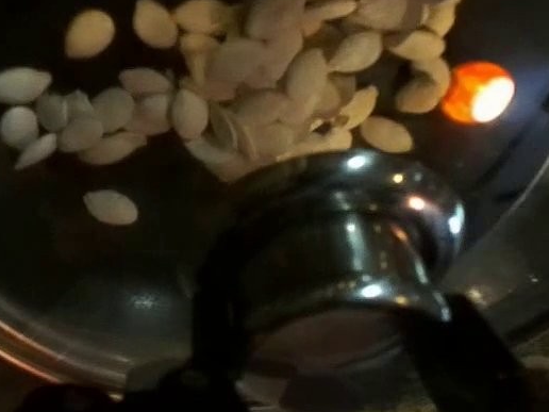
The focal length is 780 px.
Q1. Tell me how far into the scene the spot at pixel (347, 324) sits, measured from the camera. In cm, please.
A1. roughly 15.4 centimetres

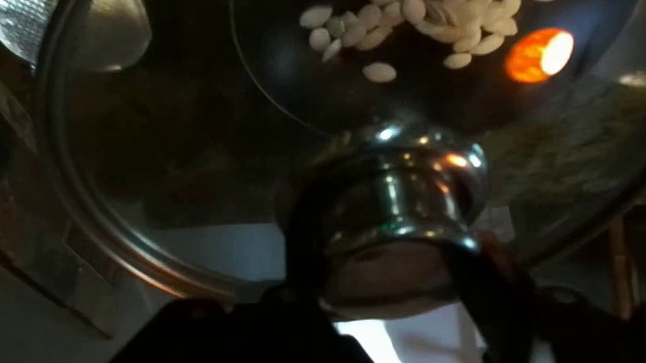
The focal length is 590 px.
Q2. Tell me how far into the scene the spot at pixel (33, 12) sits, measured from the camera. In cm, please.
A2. roughly 26.6 centimetres

